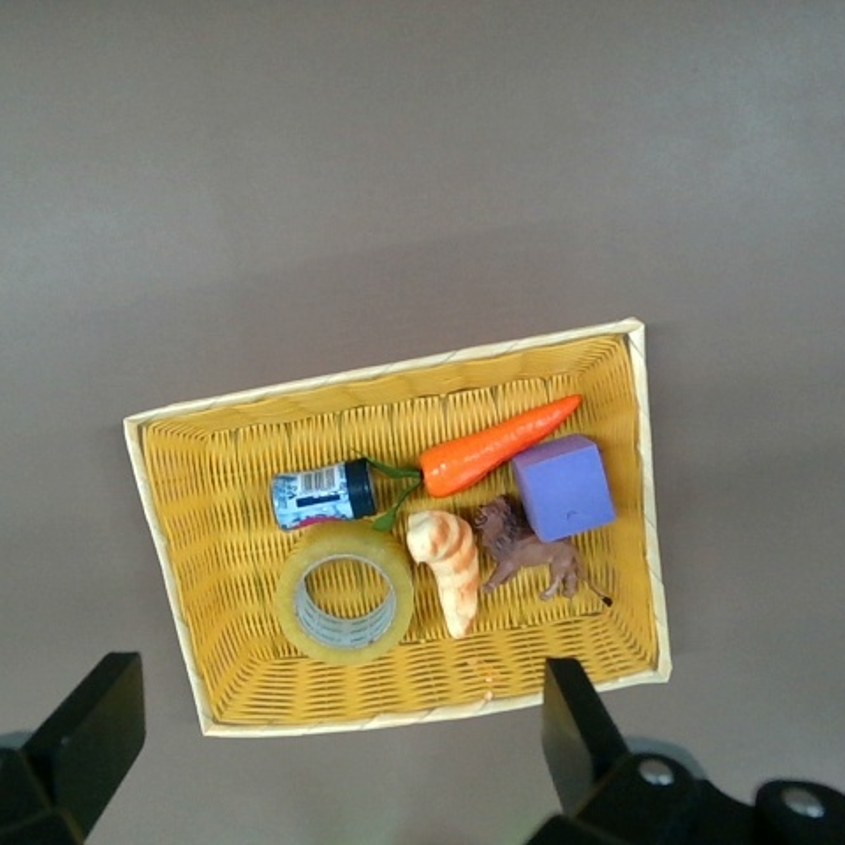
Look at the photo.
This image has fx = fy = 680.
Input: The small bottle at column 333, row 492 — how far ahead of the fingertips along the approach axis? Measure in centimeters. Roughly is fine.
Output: Estimated 37 cm.
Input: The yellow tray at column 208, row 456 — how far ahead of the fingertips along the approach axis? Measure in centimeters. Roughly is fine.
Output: Estimated 41 cm.
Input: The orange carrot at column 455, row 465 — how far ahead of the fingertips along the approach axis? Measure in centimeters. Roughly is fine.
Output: Estimated 37 cm.
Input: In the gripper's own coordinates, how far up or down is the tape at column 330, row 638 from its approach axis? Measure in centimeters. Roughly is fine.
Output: You'd move 16 cm down.
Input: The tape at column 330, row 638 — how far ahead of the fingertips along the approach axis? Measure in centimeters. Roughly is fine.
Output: Estimated 38 cm.
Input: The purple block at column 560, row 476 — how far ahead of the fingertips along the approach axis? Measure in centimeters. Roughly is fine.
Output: Estimated 35 cm.
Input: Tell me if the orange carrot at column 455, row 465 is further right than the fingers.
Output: Yes
